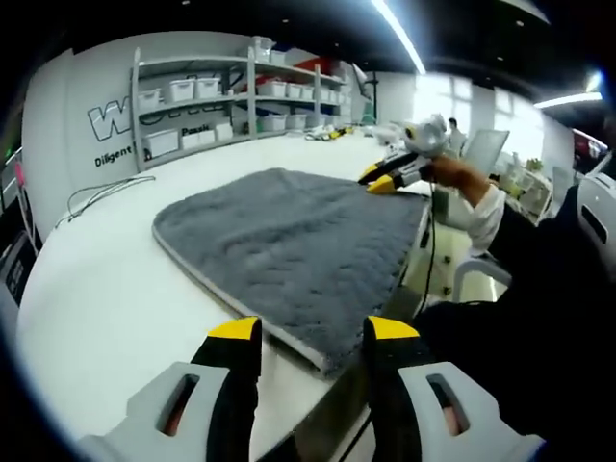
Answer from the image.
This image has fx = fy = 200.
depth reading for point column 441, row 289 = 107.5 cm
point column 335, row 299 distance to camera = 14.8 cm
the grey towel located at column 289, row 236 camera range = 22.7 cm
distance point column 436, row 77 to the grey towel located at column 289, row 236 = 623.7 cm
